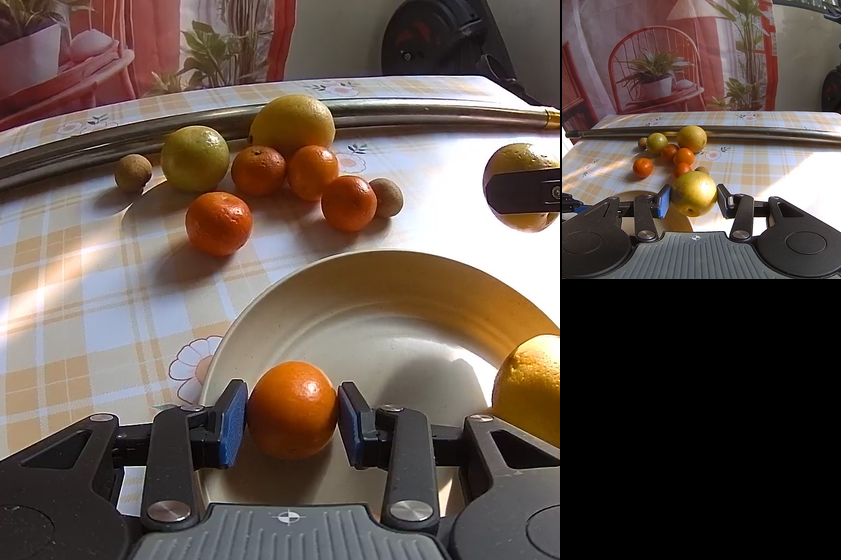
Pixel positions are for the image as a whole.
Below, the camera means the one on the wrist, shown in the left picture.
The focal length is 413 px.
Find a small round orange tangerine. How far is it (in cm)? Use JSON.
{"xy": [292, 408], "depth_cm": 13.3}
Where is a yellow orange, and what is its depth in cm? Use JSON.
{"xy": [553, 388], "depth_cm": 13.9}
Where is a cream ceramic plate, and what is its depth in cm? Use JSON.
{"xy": [408, 295], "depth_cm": 21.7}
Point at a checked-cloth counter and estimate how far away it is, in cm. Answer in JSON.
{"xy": [23, 278], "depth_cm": 21.5}
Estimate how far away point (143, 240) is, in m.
0.243
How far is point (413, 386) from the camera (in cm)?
19.0
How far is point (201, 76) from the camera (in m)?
0.776
